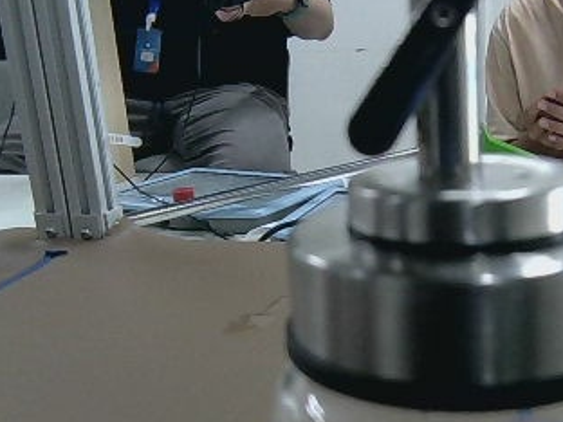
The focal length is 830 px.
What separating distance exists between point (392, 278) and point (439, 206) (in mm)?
11

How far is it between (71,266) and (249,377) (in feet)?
0.87

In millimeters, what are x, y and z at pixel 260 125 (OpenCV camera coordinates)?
(-37, -161, 1624)

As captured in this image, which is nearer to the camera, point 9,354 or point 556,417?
point 556,417

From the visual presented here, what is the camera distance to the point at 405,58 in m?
0.11

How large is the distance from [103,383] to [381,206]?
386 millimetres

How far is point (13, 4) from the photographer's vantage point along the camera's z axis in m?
0.69

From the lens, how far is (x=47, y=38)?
68.9 centimetres

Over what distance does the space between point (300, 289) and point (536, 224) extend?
0.03 meters

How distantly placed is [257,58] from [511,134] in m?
0.62

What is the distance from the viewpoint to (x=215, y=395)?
436 millimetres

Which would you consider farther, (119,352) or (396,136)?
(119,352)

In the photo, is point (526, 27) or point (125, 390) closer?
point (125, 390)

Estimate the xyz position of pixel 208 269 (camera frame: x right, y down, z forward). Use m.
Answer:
(-0.054, 0.045, 0.641)

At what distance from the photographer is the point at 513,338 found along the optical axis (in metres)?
0.09

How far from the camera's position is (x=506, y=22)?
55.96 inches

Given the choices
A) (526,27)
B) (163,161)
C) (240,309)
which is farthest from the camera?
(163,161)

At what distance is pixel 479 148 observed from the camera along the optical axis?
11.1cm

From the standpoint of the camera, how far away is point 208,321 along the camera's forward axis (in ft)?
1.77

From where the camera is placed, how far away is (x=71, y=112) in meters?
0.70

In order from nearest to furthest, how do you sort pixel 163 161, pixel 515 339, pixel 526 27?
pixel 515 339 → pixel 526 27 → pixel 163 161

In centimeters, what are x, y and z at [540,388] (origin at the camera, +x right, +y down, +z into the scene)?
(3.0, 2.1, 9.4)
